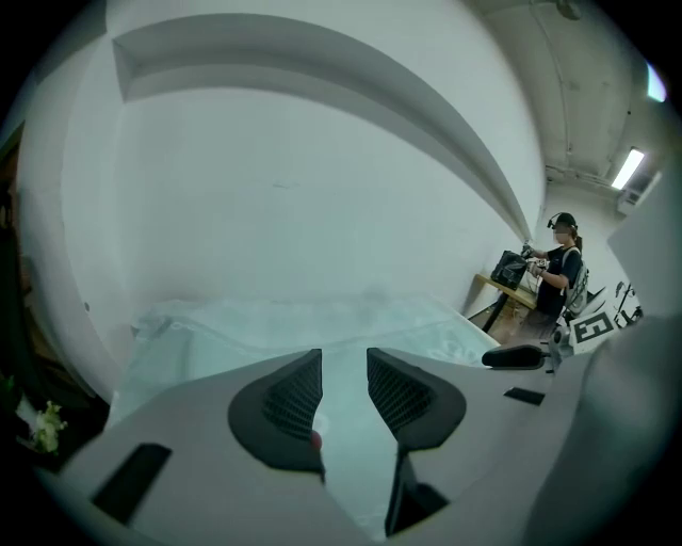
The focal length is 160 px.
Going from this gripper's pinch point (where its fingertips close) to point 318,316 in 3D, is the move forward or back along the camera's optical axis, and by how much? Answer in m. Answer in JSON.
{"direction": "forward", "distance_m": 0.266}

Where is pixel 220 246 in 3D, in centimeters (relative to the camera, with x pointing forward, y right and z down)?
(41.7, -36.9, -7.6)

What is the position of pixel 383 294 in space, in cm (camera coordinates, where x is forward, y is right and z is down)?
(79.2, 20.8, 11.7)

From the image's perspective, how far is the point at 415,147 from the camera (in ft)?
1.760

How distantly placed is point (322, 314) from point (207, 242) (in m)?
0.402

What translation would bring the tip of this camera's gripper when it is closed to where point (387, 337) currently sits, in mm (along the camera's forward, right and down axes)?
(234, 96, 97)

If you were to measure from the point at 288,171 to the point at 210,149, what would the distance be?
23.4cm

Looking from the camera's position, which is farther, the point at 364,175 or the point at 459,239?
the point at 459,239

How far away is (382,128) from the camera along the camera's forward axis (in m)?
0.458

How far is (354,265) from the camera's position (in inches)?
25.38

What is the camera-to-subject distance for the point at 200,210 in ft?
1.163

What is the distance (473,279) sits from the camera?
1308mm

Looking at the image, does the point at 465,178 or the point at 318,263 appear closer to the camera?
the point at 318,263

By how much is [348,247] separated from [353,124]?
1.434 ft

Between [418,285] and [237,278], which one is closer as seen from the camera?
[237,278]

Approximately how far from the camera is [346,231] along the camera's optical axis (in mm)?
573

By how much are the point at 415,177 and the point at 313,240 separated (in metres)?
0.507

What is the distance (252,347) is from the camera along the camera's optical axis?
25.2 cm

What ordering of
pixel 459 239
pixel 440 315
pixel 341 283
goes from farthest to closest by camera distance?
pixel 459 239 → pixel 341 283 → pixel 440 315

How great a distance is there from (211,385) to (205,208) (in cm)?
50.7

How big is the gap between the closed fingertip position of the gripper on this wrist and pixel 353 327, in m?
0.263

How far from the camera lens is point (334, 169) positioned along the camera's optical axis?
1.524ft

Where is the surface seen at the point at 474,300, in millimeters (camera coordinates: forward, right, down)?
(1585, 1585, 339)

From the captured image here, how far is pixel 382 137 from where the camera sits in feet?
1.550

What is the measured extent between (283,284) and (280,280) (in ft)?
0.057

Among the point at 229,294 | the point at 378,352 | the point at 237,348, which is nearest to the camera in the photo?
the point at 378,352

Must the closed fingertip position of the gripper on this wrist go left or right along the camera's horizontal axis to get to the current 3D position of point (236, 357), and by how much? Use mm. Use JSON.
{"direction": "left", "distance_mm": 185}
